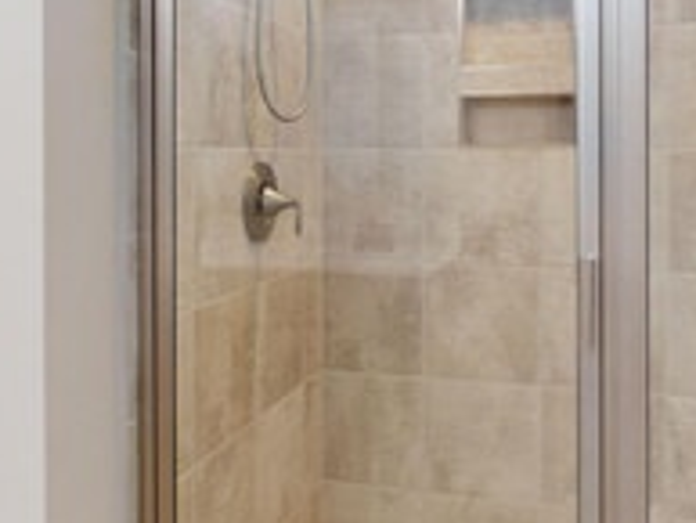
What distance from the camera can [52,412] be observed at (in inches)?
55.8

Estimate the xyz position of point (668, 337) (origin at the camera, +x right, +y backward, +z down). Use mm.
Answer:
(608, -1723, 132)

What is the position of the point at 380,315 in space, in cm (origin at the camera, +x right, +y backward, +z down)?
(8, -213, 11)

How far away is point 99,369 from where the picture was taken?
1.54 m

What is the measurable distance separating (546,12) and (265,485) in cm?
115

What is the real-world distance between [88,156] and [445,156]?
0.86m

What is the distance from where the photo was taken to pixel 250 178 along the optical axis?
1.88 meters

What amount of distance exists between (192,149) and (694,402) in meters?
1.16

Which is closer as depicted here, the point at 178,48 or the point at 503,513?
the point at 178,48

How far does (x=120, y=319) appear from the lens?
5.27ft

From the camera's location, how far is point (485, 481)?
81.7 inches

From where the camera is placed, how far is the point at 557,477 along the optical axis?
1.79 metres

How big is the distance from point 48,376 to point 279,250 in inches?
27.3

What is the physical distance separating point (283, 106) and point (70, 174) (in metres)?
0.64

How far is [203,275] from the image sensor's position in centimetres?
174

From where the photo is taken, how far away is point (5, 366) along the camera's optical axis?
4.58ft

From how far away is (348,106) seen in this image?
6.59ft

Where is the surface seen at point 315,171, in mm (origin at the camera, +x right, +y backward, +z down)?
(-70, -2018, -213)

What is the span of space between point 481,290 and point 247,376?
0.55 m
